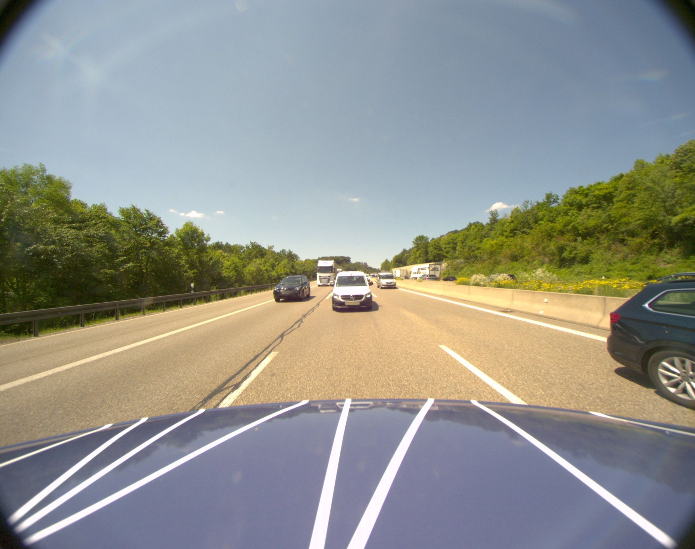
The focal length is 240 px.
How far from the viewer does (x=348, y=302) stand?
11237 mm

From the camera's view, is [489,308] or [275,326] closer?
[275,326]

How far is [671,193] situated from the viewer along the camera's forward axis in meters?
26.0

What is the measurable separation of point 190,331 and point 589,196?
2438 inches

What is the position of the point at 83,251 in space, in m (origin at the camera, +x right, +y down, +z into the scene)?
(-14.13, -1.38, 13.01)

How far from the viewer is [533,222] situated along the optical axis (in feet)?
190

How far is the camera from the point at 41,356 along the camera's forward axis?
5.74 m

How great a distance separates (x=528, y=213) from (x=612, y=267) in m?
32.6

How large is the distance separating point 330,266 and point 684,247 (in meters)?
38.8

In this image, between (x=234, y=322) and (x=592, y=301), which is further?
(x=234, y=322)

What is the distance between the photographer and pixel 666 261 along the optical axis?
26029 millimetres

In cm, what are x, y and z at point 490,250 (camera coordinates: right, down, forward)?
(3587, -680, 6180)

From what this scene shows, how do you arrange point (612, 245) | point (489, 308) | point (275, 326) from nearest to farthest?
1. point (275, 326)
2. point (489, 308)
3. point (612, 245)

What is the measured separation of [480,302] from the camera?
11.9m

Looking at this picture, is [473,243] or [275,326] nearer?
[275,326]

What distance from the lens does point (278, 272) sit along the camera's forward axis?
57.5 m

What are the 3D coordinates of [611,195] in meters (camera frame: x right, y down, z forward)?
(45.57, -14.24, 42.37)

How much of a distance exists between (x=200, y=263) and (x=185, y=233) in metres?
3.87

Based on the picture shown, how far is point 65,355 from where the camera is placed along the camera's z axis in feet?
19.2

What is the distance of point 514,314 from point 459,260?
68.4 meters

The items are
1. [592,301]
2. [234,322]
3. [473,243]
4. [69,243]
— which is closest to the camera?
[592,301]

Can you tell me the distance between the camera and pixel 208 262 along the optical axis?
100 ft

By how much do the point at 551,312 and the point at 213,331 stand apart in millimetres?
10968
